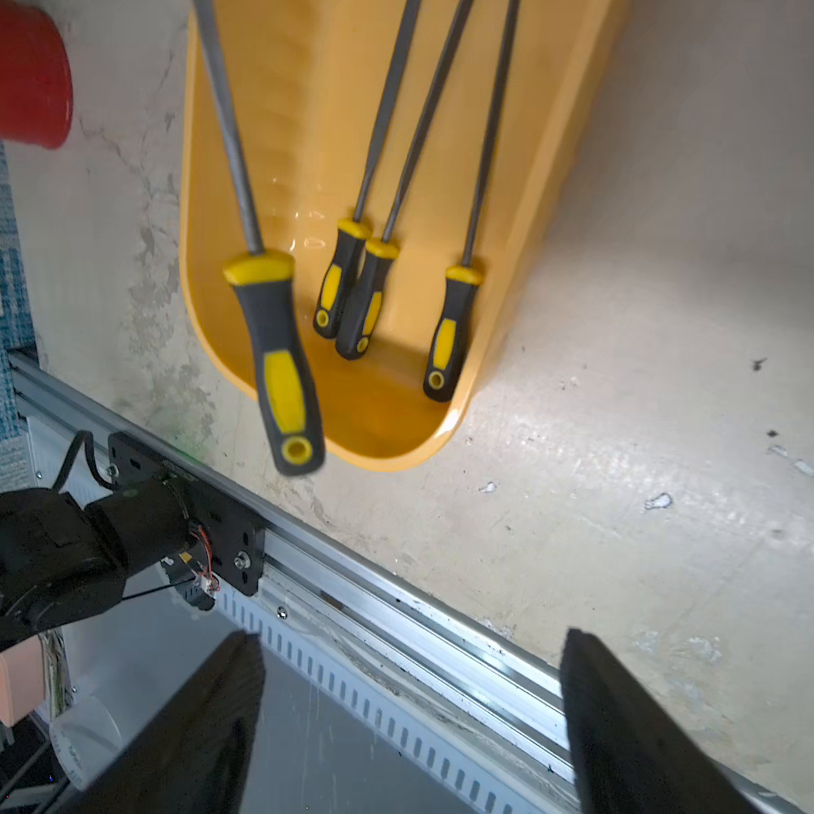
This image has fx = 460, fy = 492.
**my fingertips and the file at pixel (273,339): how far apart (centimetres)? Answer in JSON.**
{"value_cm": 8.0}

